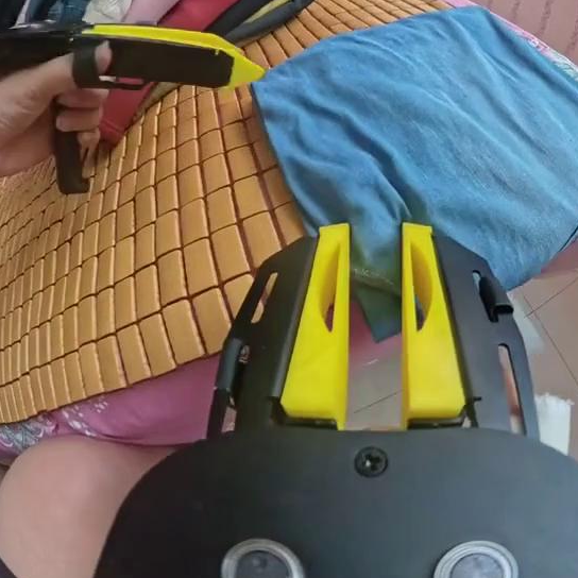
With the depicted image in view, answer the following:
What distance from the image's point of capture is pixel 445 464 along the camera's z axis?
44mm

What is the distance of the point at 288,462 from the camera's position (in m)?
0.053

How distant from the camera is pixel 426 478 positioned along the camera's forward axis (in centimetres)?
4.4

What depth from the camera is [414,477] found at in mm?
45

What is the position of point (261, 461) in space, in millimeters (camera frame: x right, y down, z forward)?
(-7, 33, 54)

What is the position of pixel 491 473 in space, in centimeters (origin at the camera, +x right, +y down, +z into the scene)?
(3.2, 3.5, 4.0)

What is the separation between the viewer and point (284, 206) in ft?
0.690

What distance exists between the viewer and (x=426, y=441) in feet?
0.159

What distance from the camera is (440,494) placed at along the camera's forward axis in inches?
1.61

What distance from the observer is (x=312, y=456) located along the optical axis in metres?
0.052

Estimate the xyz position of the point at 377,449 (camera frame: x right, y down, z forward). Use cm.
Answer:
(1.4, 3.1, 5.1)

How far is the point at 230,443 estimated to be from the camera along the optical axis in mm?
58
